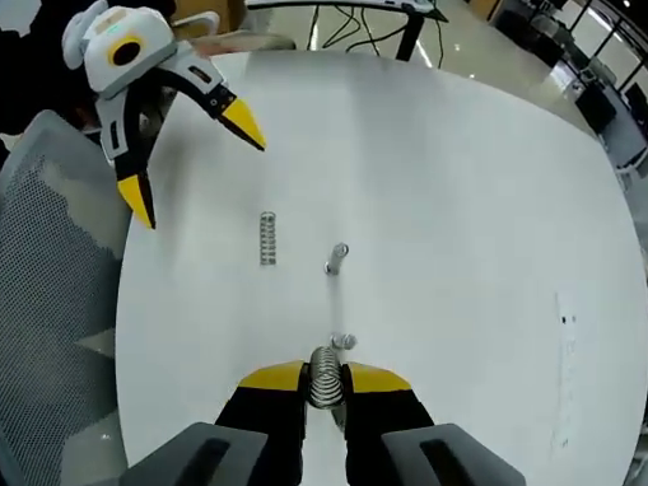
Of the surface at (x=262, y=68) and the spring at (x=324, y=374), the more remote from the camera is the surface at (x=262, y=68).
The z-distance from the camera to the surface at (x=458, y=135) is 0.355 meters.
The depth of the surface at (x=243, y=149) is 0.305 meters.
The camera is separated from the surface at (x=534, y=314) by 0.267 meters.
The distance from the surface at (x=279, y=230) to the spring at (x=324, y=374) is 0.183 meters.
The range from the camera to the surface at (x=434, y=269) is 0.275 meters.
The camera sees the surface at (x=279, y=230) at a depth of 0.273 meters.
